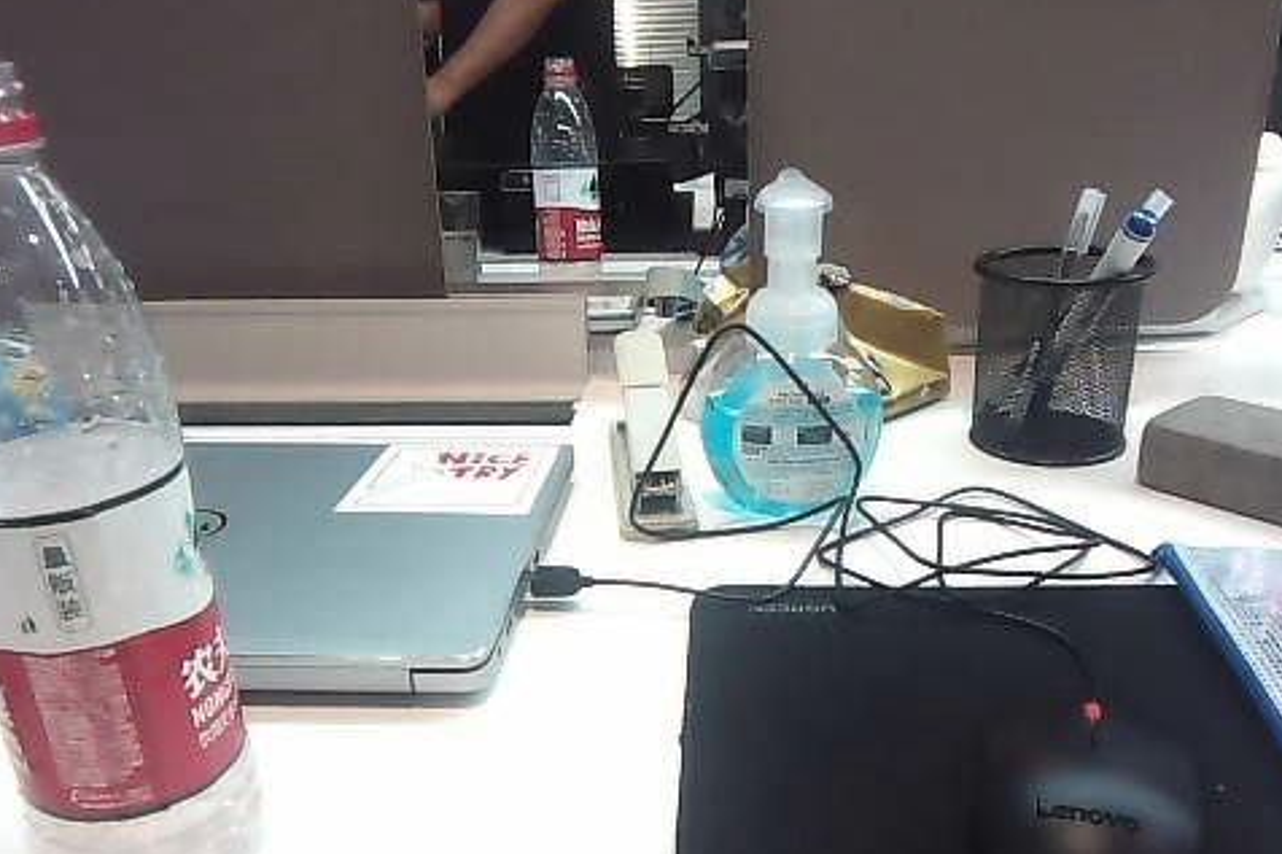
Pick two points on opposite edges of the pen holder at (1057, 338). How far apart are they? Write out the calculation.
Actual size ~ 9.7 cm
Edges: (1043, 464), (1063, 279)
Size in pixels = sqrt((1063 - 1043)**2 + (464 - 279)**2) = 186 px
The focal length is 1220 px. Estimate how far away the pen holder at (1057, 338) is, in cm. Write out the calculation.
Depth = focal length * actual size / size in pixels = 1220 * 9.7 / 186 = 63.6 cm
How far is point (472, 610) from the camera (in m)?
0.474
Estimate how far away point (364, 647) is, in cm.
44.9
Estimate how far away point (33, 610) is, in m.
0.310
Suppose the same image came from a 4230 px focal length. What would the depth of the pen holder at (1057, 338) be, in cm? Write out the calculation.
Depth = focal length * actual size / size in pixels = 4230 * 9.7 / 186 = 220.6 cm
